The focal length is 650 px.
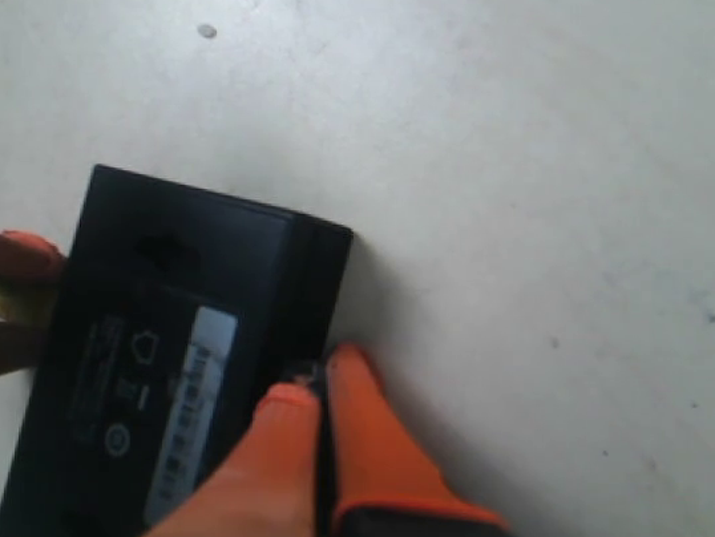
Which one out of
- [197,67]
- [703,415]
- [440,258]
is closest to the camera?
[703,415]

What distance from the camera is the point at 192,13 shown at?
161 mm

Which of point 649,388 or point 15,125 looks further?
point 15,125

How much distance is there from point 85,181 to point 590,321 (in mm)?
130

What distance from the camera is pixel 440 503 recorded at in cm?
7.5

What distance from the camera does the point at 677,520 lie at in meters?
0.10

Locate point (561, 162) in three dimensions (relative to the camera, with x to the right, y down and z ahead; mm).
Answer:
(36, -19, 118)

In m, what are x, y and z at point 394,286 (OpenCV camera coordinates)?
(0.007, 0.003, 0.129)

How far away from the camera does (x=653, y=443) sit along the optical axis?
0.11 meters

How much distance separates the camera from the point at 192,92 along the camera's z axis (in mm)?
158

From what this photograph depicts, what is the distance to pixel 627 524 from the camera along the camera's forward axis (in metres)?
0.11

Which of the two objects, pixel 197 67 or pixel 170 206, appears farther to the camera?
pixel 197 67

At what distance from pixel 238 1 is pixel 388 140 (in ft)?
0.18

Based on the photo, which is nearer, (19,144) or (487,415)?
(487,415)

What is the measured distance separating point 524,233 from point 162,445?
74 millimetres

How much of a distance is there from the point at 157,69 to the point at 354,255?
76 mm

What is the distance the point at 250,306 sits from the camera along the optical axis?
0.11m

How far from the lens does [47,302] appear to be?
14.6 cm

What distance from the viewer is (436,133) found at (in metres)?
0.13

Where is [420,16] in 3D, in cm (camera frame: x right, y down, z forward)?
(1.3, -5.2, 13.3)

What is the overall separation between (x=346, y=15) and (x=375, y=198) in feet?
0.14

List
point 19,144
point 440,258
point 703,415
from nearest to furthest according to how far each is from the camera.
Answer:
point 703,415 → point 440,258 → point 19,144

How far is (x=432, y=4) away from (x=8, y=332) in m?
0.11
